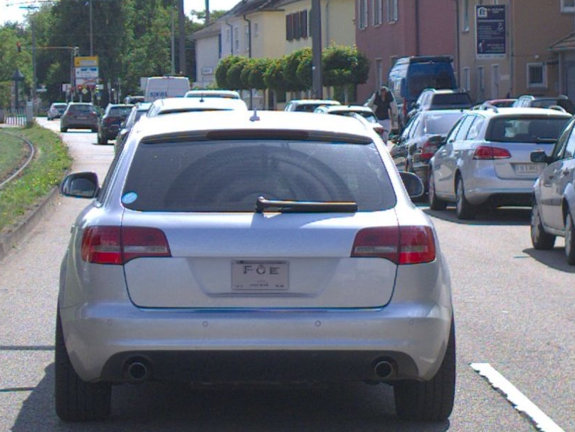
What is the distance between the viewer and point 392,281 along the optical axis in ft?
33.7

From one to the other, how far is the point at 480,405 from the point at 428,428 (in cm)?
136

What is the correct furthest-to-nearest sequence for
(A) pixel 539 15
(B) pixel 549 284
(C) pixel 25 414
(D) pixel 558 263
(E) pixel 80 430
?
(A) pixel 539 15, (D) pixel 558 263, (B) pixel 549 284, (C) pixel 25 414, (E) pixel 80 430

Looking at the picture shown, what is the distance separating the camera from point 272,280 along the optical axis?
10367 millimetres

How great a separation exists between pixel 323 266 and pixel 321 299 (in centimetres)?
19

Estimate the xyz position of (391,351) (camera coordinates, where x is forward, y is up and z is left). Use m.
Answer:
(10.21, -0.56, -0.43)

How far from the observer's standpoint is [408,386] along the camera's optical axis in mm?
10274

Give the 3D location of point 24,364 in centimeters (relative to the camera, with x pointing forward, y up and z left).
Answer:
(1418, -86, 153)

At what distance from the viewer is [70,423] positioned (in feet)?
35.7

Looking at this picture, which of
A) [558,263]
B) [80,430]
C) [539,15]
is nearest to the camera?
[80,430]

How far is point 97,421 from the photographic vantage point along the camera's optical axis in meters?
10.9

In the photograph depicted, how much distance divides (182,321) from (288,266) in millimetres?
504

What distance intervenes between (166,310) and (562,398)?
10.6ft

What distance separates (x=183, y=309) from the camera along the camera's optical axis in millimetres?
10214

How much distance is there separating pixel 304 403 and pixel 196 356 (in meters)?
0.69

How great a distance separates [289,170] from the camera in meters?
10.3

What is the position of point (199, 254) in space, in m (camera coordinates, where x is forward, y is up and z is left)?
(10.22, -0.16, 0.37)

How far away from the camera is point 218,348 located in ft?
33.2

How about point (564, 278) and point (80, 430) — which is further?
point (564, 278)

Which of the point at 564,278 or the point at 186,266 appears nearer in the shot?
the point at 186,266

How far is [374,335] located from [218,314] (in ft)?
2.15

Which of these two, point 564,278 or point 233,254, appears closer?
point 233,254

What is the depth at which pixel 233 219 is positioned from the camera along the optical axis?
10192 mm
